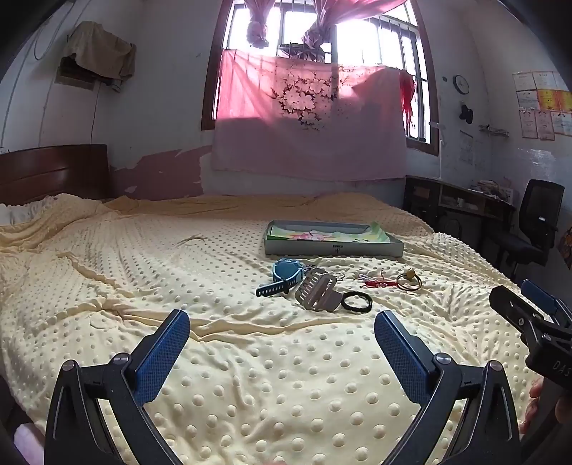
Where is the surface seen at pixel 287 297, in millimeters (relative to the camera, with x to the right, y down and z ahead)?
(7, 78, 348)

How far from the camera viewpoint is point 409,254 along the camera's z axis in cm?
52.4

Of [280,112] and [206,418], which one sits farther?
[280,112]

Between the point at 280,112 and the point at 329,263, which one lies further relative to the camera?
the point at 280,112

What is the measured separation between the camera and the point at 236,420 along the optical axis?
140 mm

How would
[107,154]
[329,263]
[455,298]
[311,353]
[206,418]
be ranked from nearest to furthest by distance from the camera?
[206,418]
[311,353]
[455,298]
[329,263]
[107,154]

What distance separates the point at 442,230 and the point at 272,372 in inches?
52.28

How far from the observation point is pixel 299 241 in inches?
19.16

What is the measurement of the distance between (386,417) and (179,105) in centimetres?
179.2

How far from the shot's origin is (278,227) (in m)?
0.716

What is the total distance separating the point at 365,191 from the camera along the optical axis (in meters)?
1.415

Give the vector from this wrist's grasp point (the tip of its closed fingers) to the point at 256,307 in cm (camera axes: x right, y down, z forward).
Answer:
(-3.5, 4.2, 15.2)

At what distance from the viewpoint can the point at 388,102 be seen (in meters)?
1.190

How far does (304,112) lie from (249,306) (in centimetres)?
139.2

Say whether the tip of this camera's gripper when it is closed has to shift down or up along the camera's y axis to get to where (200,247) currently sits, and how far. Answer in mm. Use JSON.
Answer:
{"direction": "up", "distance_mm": 39}

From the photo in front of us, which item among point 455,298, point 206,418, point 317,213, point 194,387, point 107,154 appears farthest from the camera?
point 107,154

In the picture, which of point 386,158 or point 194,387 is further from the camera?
point 386,158

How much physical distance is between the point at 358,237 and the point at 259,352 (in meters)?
0.545

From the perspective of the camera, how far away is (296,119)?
1270 mm

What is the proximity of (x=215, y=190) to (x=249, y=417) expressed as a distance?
1469mm

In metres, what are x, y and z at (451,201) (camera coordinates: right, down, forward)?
(1.097, -0.312, 1.098)

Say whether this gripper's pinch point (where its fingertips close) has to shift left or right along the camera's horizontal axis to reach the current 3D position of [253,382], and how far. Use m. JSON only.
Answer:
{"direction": "left", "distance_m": 0.027}

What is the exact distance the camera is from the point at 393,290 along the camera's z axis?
1.123ft

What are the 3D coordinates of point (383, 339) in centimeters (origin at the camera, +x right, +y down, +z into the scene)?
(4.9, 4.4, 9.2)

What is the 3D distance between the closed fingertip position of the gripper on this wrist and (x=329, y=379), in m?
0.102

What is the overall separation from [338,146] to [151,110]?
140.7 cm

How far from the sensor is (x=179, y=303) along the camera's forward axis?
27.9cm
